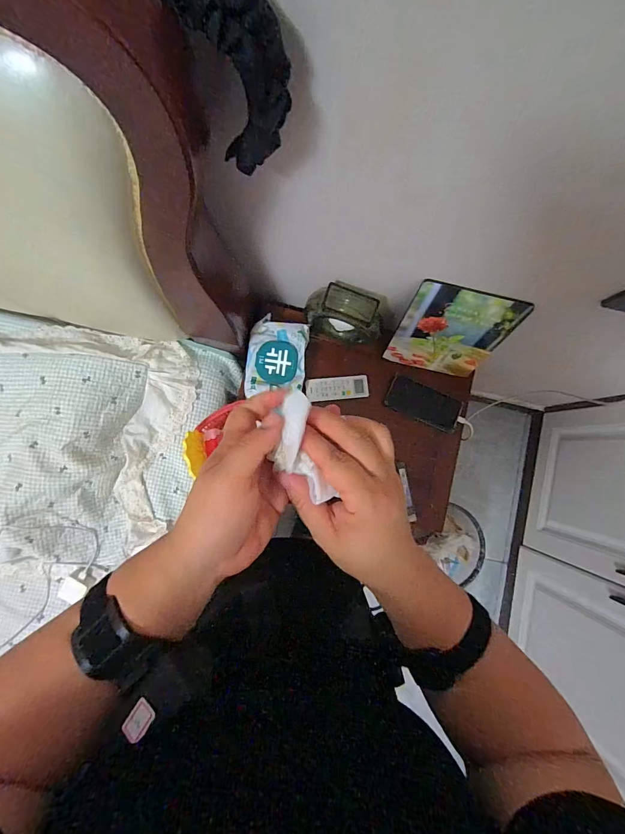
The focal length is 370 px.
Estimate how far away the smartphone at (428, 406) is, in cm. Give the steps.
Edges: (388, 388), (459, 417)
Real size across the view ~ 17.4 cm
Size in pixels = sqrt((459 - 388)**2 + (417 - 388)**2) = 77 px
Distance = focal length * real size / size in pixels = 370 * 17.4 / 77 = 83.6 cm
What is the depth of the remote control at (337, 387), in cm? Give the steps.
Edges: (305, 391), (368, 386)
Real size across the view ~ 13.9 cm
Size in pixels = sqrt((368 - 305)**2 + (391 - 386)**2) = 63 px
Distance = focal length * real size / size in pixels = 370 * 13.9 / 63 = 81.6 cm
